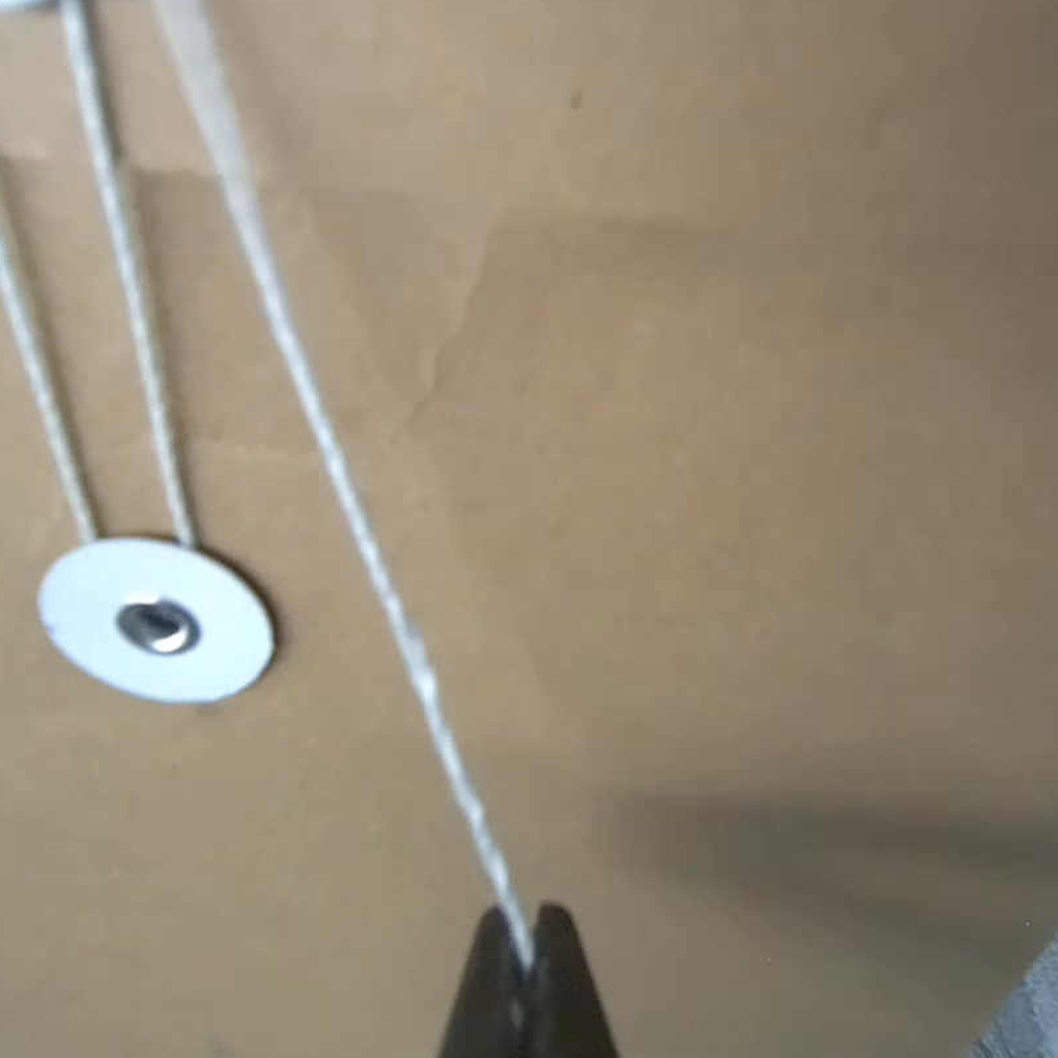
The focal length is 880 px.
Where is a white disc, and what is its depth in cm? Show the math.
Position in the image: (155, 620)
Opposite edges: (40, 584), (271, 655)
Apparent size = sqrt((271 - 40)**2 + (655 - 584)**2) = 242 px
Actual size ~ 2.5 cm
Distance from the camera = focal length * actual size / apparent size = 880 * 2.5 / 242 = 9.1 cm
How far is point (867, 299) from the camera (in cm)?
6.9
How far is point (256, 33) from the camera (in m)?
0.061
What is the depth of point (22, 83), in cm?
6.4
